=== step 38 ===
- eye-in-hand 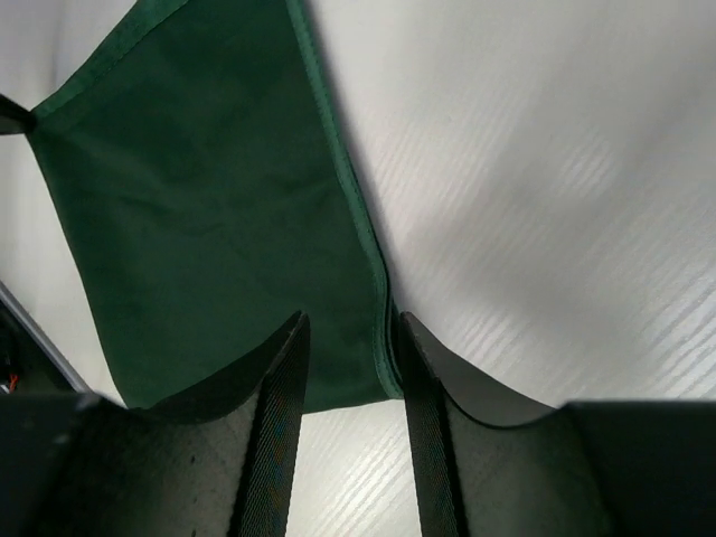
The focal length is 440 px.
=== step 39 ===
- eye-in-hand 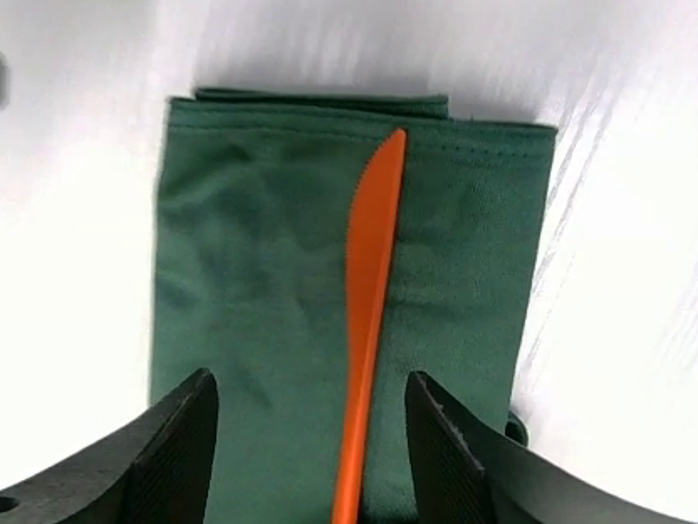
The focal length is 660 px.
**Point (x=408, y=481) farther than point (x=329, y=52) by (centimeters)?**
2.7 cm

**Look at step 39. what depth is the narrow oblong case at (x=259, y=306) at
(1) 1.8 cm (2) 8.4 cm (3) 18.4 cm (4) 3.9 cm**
(3) 18.4 cm

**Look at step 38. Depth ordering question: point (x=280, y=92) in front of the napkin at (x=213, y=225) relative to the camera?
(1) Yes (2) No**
(1) Yes

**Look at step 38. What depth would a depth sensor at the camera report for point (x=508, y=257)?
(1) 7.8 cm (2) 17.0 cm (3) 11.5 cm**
(2) 17.0 cm

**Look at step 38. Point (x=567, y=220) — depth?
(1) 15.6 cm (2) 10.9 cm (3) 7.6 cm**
(1) 15.6 cm

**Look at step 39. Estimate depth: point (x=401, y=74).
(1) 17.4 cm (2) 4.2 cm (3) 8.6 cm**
(1) 17.4 cm

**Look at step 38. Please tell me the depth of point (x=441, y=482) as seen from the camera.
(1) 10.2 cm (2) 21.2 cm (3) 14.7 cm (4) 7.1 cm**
(4) 7.1 cm

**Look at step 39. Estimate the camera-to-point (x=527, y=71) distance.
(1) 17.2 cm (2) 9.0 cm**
(1) 17.2 cm

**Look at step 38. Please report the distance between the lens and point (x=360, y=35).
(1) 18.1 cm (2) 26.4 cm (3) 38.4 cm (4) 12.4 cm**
(1) 18.1 cm

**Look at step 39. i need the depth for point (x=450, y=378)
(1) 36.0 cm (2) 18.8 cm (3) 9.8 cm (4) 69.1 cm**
(2) 18.8 cm

